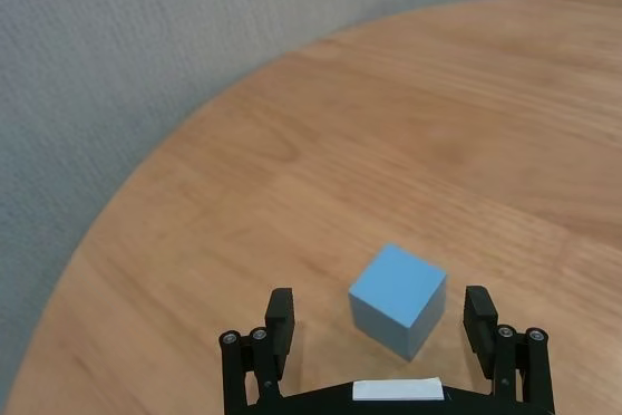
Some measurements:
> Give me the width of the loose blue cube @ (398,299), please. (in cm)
4.0
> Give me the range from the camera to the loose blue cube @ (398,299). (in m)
0.172
